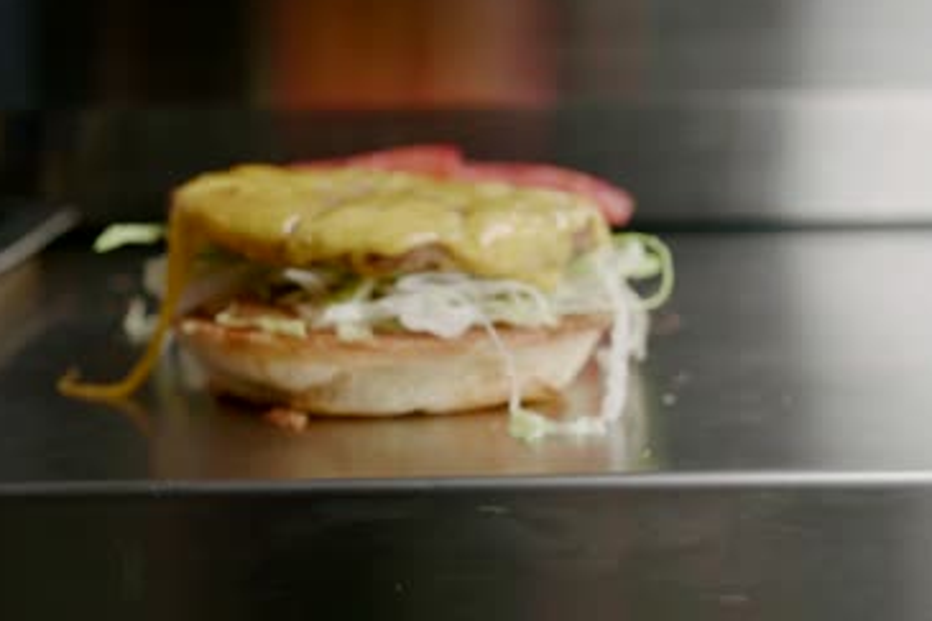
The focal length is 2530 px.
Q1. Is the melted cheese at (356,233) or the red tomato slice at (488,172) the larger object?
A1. By real-world size, the winner out of the red tomato slice at (488,172) and the melted cheese at (356,233) is the melted cheese.

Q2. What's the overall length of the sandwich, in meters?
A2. The overall length of the sandwich works out to 0.140 m.

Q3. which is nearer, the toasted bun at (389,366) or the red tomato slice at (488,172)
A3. Of the toasted bun at (389,366) and the red tomato slice at (488,172), the one in front from the camera's view is the toasted bun.

